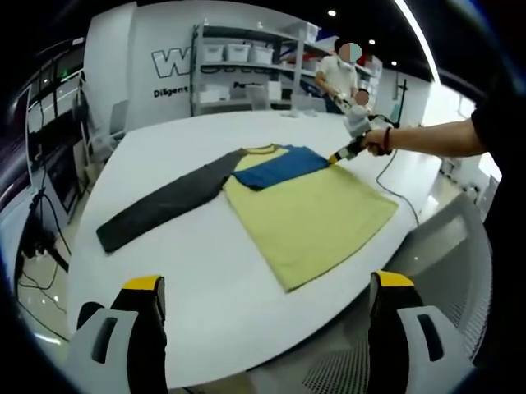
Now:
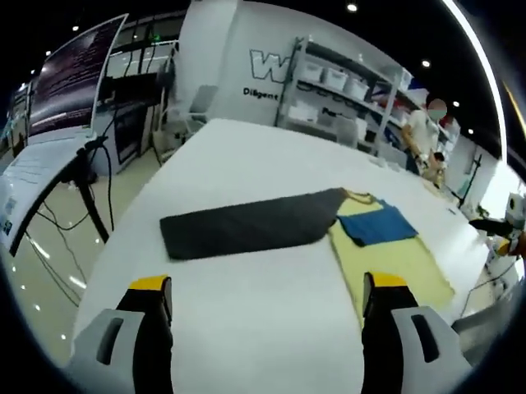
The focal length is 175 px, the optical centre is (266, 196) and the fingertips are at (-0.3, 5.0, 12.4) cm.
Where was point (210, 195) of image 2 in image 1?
[128, 196]
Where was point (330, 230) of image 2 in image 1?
[224, 186]
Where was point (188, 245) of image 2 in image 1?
[117, 238]
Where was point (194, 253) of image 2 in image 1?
[121, 241]
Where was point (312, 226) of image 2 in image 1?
[207, 189]
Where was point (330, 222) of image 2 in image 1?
[223, 179]
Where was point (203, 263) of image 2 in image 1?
[128, 246]
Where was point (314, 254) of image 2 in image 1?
[210, 210]
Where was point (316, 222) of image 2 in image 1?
[210, 184]
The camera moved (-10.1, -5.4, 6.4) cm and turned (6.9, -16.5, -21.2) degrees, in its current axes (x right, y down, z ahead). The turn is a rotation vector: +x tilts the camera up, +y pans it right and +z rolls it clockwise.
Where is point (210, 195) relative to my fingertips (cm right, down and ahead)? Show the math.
Match in image 1: (128, 196)
Lens distortion: too large to triangulate
Estimated depth ~ 33.7 cm
Right of the camera ~ -11.2 cm
Down from the camera ~ -0.2 cm
From the fingertips = (right, down, depth) - fingertips = (-11.2, -0.2, 33.7) - (-0.3, 5.0, 12.4) = (-10.9, -5.2, 21.3) cm
Between the fingers? no
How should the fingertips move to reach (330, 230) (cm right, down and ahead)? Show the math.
Match in image 1: (224, 186)
Lens distortion: too large to triangulate
Estimated depth ~ 31.8 cm
Right of the camera ~ 12.4 cm
Down from the camera ~ 6.5 cm
From the fingertips = (right, down, depth) - fingertips = (12.4, 6.5, 31.8) - (-0.3, 5.0, 12.4) = (12.7, 1.5, 19.4) cm
Between the fingers? no
